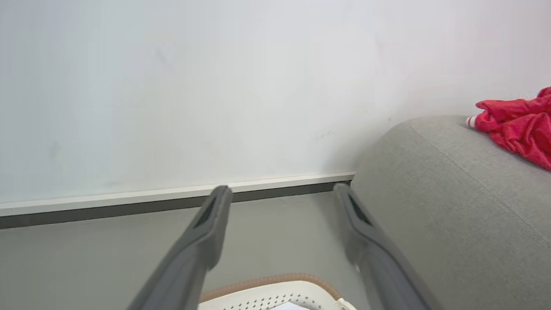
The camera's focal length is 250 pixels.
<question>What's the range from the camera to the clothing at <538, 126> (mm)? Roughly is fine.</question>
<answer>It's roughly 399 mm from the lens.</answer>
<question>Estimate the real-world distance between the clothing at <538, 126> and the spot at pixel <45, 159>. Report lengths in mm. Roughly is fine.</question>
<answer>Best guess: 877 mm.</answer>
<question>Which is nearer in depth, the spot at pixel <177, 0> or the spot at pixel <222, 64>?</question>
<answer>The spot at pixel <177, 0> is the nearer one.</answer>
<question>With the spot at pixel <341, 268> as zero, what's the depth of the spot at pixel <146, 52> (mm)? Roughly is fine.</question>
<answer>Roughly -167 mm.</answer>
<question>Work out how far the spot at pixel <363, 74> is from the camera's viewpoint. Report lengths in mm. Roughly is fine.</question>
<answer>579 mm.</answer>
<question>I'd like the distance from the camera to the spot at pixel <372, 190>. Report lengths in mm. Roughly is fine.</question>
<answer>Depth: 561 mm.</answer>
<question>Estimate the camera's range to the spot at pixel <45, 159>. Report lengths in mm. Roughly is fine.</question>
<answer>It's 462 mm away.</answer>
